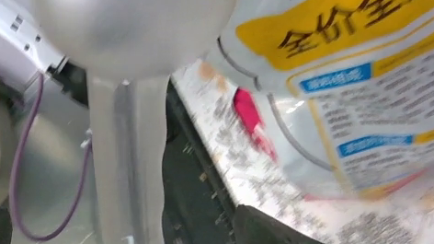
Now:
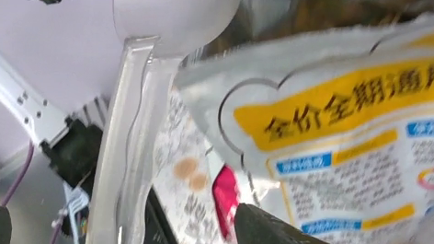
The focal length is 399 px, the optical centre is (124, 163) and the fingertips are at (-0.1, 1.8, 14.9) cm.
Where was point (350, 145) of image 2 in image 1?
[398, 48]
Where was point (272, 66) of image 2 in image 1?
out of view
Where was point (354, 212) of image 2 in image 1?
[404, 126]
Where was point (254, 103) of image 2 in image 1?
[260, 16]
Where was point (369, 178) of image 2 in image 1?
[425, 84]
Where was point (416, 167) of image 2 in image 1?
out of view
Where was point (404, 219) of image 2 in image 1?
out of view
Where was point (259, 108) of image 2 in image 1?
[269, 20]
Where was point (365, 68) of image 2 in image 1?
out of view
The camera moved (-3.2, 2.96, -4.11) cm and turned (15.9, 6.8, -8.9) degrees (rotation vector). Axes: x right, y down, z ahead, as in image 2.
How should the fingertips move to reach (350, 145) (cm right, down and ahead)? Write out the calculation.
In image 1: (398, 48)
Lens distortion: small
Without the rotation = (398, 48) rotated by (-15.9, -6.8, 8.9) degrees = (332, 201)
Disparity in y = 201 - 145 = 56 px
Pixels from centre = 201 - 163 = 38 px
Depth = (focal length × move down - pixels from centre × move ahead) / disparity = (399 × 2.96 - 38 × (-4.11)) / 56 = (1181.04 - (-156.18)) / 56 = 1337.22 / 56 = 23.9 cm
Right of the camera ≈ 13.7 cm
Down from the camera ≈ -1.1 cm
Offset = (right, down, depth) - fingertips = (13.7, -1.1, 23.9) - (-0.1, 1.8, 14.9) = (13.8, -2.9, 9.0) cm
Is that point where the fingertips would close? no
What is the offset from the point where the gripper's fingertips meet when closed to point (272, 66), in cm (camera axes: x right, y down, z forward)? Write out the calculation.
In image 1: out of view, so can't triangulate
Depth by eye ≈ 22.3 cm
Right of the camera = (x - centre x) × depth / focal length = (272 - 124) × 22.3 / 399 = 8.3 cm
Down from the camera = (y - centre y) × depth / focal length = (66 - 163) × 22.3 / 399 = -5.4 cm
Offset = (right, down, depth) - fingertips = (8.3, -5.4, 22.3) - (-0.1, 1.8, 14.9) = (8.4, -7.2, 7.4) cm
Is that point where the fingertips would close? no
